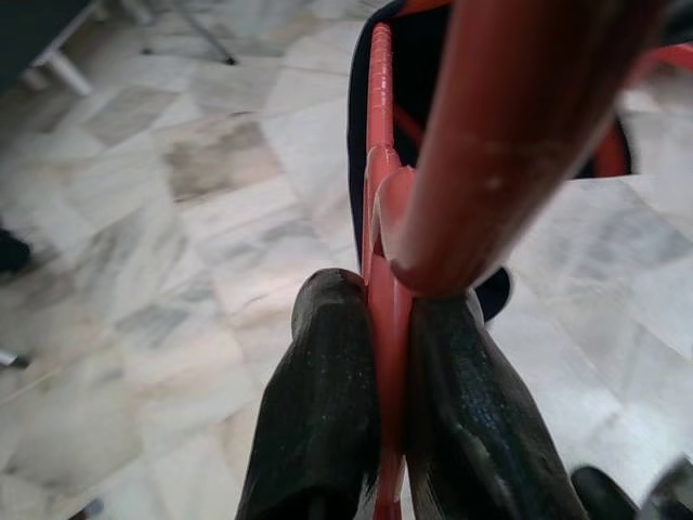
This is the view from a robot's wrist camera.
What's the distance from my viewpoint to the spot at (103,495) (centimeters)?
About 89.1 centimetres.
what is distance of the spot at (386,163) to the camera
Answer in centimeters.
About 12.2 centimetres.
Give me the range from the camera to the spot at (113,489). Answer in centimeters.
About 89.2 centimetres.
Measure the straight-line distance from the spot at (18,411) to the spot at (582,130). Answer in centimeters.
About 129.7 centimetres.
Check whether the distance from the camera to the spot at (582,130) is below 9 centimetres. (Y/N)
Y.
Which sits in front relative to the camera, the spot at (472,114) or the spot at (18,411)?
The spot at (472,114).
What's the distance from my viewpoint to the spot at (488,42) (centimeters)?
About 6.4 centimetres.
